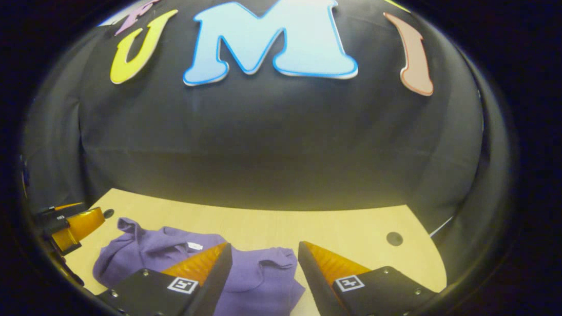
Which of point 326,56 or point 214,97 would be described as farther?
point 214,97

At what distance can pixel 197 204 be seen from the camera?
404 mm

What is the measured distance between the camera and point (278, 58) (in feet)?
0.843

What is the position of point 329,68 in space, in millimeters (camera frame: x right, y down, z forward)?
(93, -189, 254)

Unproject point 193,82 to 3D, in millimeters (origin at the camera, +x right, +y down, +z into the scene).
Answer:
(-185, -195, 290)

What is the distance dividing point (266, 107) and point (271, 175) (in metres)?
0.166

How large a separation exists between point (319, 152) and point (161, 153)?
1.303ft

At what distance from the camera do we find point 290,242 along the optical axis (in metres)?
0.300

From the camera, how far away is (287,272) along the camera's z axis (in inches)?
8.74

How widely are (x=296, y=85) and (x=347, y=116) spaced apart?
0.117m

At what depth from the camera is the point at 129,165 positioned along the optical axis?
0.375 meters

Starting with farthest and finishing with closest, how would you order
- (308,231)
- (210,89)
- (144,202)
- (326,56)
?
(144,202)
(308,231)
(210,89)
(326,56)

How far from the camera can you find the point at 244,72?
27.7cm

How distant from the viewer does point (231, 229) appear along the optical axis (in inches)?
12.99

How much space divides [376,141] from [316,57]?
233 mm

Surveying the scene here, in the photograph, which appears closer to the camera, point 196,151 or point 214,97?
point 214,97

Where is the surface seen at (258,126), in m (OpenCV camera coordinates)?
(-0.043, -0.071, 0.318)

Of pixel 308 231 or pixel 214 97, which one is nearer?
pixel 214 97

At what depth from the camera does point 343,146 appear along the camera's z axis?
0.328 m

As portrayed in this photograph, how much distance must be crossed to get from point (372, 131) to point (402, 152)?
11.7 cm

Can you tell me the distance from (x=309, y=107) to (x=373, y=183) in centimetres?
26.3

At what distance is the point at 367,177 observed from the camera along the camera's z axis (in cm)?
36.0

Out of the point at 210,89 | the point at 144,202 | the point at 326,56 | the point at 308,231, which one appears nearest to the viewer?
the point at 326,56
